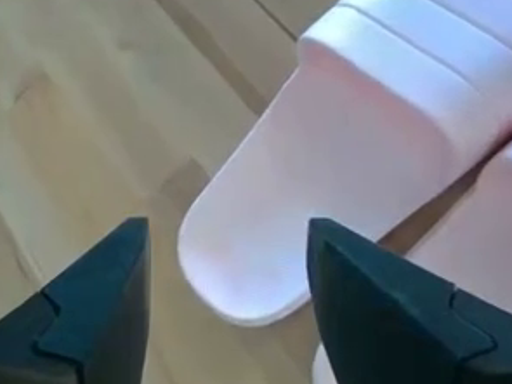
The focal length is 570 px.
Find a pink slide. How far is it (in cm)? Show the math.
Location: (481, 16)
Edges: (326, 12), (465, 170)
Size in the image = √((465 - 326)² + (170 - 12)²) = 210 px
Real size ≈ 9.3 cm
Depth = focal length × real size / size in the image = 570 × 9.3 / 210 = 25.2 cm
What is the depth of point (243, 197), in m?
0.30
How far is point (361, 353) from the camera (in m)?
0.08
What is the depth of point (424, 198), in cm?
25.8
